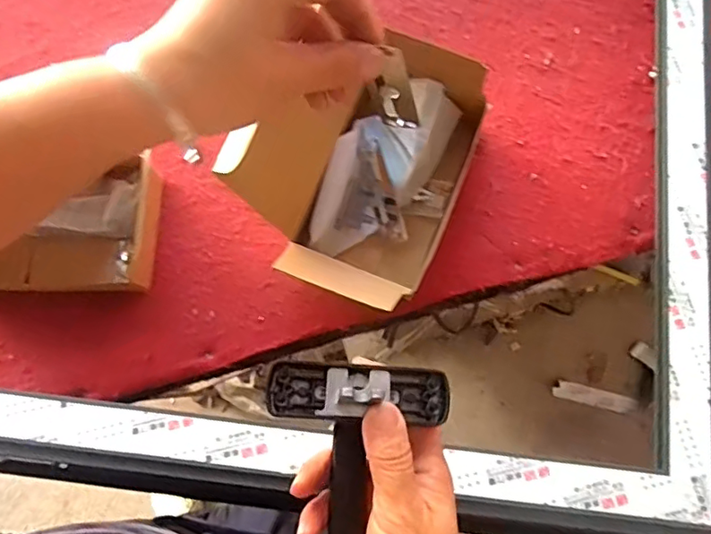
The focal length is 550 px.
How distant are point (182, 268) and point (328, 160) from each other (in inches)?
6.49

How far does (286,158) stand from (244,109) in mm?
143

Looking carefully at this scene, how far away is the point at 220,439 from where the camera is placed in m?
0.414

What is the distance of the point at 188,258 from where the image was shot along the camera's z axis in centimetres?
50.4

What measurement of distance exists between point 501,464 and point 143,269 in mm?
344

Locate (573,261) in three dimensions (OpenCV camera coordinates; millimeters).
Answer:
(203, -5, 513)

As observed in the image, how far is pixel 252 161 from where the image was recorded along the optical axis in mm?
375

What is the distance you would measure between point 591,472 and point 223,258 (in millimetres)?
351

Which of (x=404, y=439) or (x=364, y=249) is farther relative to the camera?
(x=364, y=249)

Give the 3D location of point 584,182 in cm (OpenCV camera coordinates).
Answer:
(21.9, -8.1, 52.9)

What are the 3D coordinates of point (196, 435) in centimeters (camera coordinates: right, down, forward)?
(-11.9, 12.7, 41.4)

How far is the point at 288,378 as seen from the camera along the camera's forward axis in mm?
308

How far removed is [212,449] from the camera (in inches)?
16.21

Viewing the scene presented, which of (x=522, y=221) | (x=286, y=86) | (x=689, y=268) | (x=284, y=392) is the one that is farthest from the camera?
(x=522, y=221)

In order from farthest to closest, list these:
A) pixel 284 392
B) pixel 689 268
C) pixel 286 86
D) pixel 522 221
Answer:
pixel 522 221, pixel 689 268, pixel 284 392, pixel 286 86

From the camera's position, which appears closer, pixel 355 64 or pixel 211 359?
pixel 355 64

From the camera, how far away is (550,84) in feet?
1.819

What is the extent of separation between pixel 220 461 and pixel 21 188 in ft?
0.828

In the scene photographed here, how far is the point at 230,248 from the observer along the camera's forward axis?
50.7cm

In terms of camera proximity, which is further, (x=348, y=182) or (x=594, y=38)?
(x=594, y=38)

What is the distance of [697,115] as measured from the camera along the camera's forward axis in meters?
0.477

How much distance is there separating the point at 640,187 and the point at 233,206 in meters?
0.387

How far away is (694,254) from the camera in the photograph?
0.451 metres
